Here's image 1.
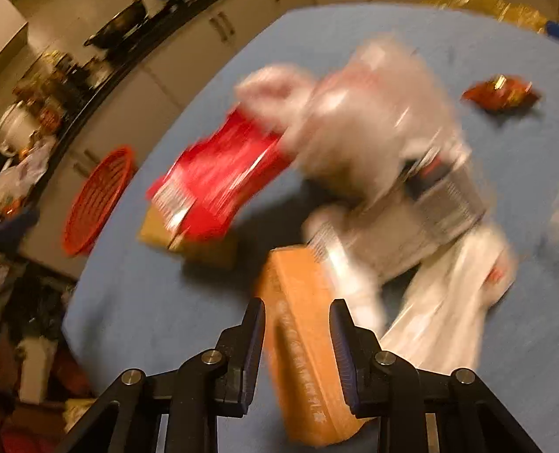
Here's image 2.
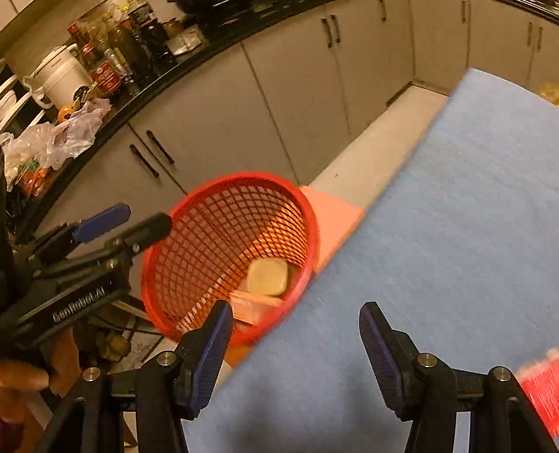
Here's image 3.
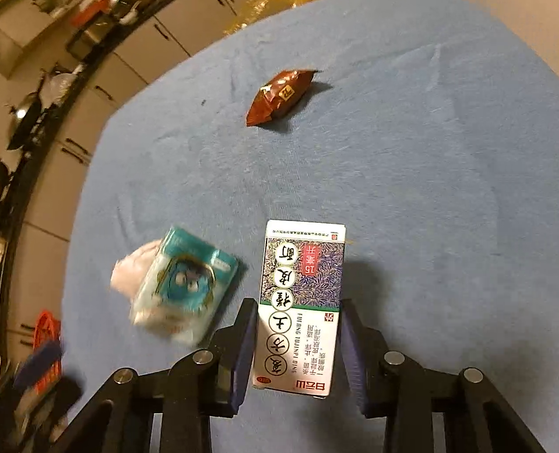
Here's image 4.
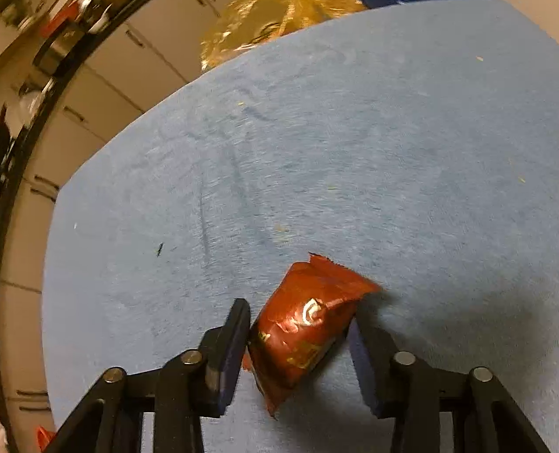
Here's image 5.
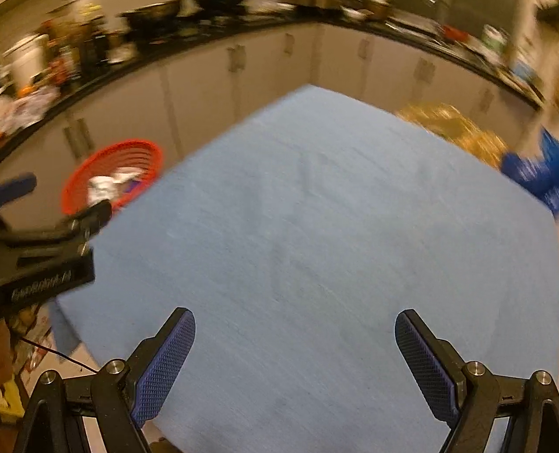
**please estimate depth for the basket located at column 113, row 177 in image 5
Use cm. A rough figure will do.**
45

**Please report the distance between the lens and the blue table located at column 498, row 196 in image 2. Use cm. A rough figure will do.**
20

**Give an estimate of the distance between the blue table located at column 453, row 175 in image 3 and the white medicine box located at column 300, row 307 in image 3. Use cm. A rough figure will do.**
15

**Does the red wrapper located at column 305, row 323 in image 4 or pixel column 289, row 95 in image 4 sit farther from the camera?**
pixel column 289, row 95 in image 4

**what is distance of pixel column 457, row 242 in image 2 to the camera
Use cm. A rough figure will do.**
20

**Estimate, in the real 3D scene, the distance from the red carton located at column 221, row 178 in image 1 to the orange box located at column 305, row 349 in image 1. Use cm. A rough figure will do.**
9

